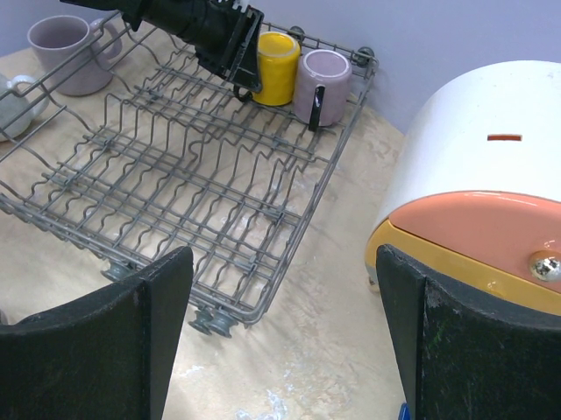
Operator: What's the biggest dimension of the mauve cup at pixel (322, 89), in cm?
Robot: Roughly 12.8 cm
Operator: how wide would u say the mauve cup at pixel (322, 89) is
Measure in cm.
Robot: Roughly 8.1 cm
